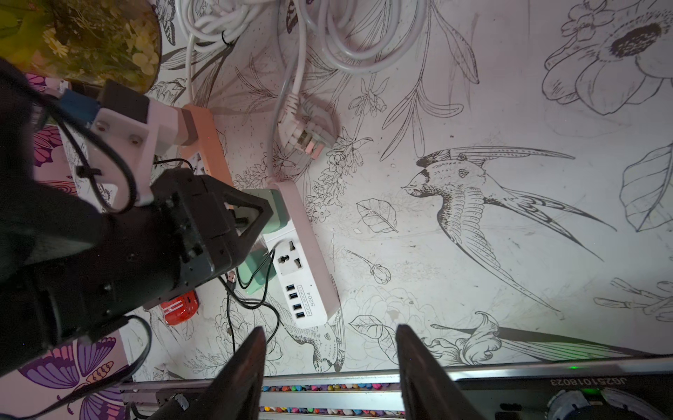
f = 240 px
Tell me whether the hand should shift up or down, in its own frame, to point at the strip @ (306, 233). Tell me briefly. The gripper should go down.
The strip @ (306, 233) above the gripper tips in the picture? Yes.
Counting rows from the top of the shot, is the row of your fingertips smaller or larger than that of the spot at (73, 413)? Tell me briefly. The row number is smaller for the fingertips.
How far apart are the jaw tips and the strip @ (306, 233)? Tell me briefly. 18.7 cm.
